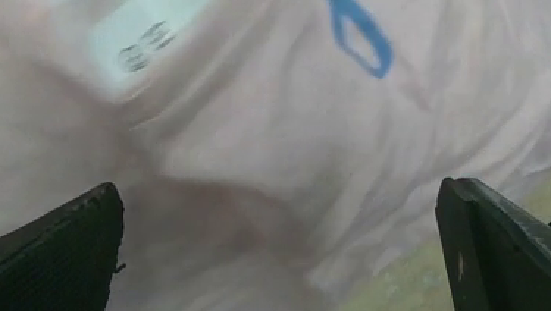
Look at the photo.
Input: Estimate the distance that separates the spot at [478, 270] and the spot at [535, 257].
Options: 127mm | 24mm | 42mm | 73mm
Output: 24mm
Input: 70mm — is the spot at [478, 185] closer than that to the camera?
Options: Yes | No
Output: No
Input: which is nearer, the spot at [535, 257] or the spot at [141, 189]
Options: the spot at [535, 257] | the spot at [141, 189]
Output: the spot at [535, 257]
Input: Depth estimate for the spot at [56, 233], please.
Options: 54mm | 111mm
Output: 111mm
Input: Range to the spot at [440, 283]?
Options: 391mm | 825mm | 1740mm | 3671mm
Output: 391mm
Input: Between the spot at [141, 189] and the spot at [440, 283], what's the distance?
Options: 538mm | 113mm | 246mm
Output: 246mm
